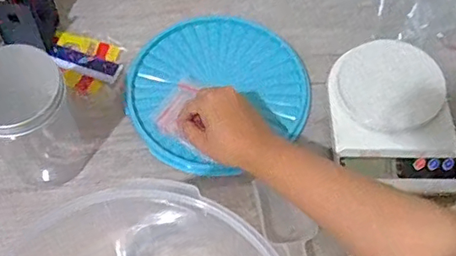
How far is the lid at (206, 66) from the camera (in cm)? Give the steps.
Endpoints: (126, 97), (311, 97)
Physical size ≈ 21.6 cm
Size in the image = 311 − 126 = 185 px
Focal length ≈ 510 px
Depth = focal length × physical size / size in the image = 510 × 21.6 / 185 = 59.5 cm
